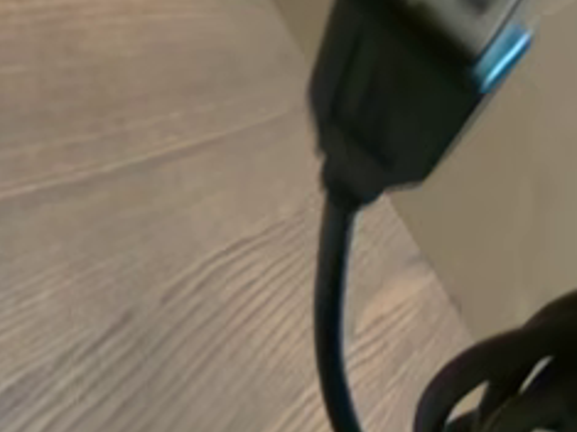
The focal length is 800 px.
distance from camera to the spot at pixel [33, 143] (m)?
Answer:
Around 0.497 m.
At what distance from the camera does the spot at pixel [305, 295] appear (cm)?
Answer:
Somewhere near 67.6 cm.
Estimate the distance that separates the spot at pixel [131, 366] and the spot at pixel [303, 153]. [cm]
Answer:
I get 38.2 cm.
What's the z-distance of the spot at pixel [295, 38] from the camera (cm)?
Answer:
It's 93.4 cm away.
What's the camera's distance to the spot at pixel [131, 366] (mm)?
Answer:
The spot at pixel [131, 366] sits about 474 mm away.
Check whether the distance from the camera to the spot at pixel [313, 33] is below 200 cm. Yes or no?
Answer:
Yes
